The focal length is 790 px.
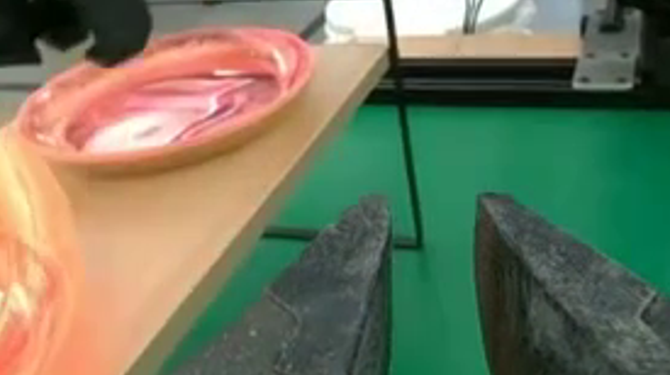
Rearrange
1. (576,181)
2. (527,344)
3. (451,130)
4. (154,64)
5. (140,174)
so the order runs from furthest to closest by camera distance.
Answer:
(451,130) → (576,181) → (154,64) → (140,174) → (527,344)

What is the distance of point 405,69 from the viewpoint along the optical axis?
0.790 m

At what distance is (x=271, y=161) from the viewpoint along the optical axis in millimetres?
367

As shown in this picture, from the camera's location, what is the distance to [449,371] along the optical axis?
0.448m

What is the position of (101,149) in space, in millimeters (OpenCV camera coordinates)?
(-115, -19, 394)

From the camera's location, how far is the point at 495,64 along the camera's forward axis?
76.7 cm

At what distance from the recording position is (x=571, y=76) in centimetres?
71.4

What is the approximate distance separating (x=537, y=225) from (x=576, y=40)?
737mm

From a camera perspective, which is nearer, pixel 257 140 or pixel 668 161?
pixel 257 140

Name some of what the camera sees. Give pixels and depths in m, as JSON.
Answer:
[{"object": "single pink plate", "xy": [176, 98], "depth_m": 0.433}]

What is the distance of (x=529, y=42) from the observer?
2.606ft

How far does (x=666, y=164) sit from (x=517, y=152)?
0.377ft

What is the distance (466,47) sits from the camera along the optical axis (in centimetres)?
81.6

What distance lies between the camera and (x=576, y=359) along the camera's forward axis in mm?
71

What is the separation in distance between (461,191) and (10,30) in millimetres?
383

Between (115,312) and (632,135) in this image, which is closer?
(115,312)

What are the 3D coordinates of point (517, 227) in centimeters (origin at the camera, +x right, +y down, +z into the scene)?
(2.2, 0.5, 9.4)

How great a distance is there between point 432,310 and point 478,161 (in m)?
0.179
